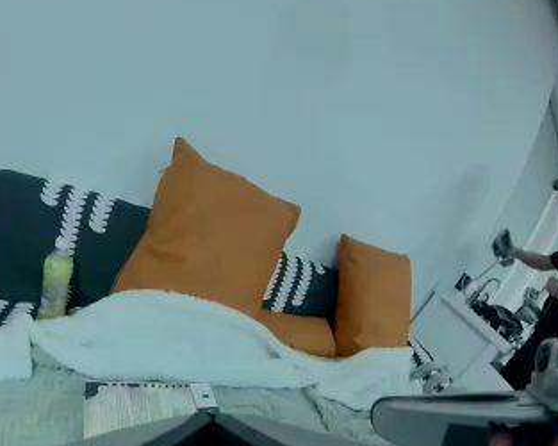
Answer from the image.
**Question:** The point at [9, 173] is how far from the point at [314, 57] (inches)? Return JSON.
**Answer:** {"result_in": 33.2}

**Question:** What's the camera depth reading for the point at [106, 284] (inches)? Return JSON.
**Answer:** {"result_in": 22.3}

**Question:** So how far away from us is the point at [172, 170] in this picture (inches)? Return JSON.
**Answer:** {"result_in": 23.1}

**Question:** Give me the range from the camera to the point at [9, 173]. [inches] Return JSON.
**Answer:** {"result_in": 17.9}

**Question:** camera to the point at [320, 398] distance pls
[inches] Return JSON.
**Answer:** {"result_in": 25.2}

